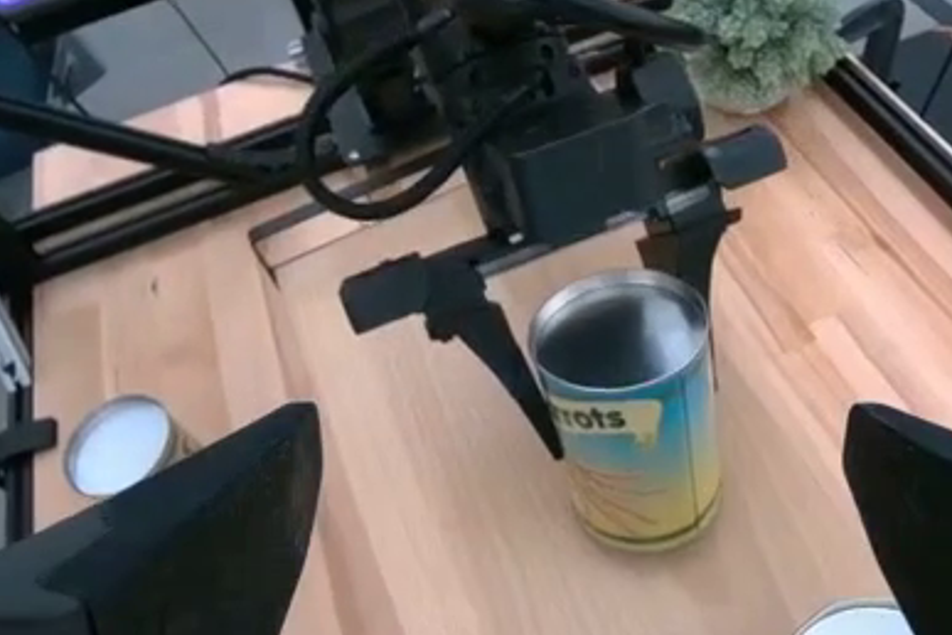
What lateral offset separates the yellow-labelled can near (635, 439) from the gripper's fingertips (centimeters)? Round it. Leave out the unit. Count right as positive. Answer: 4
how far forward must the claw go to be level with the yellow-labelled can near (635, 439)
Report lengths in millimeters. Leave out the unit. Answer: 178
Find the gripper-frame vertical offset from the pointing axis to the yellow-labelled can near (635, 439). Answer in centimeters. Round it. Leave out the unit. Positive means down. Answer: 11
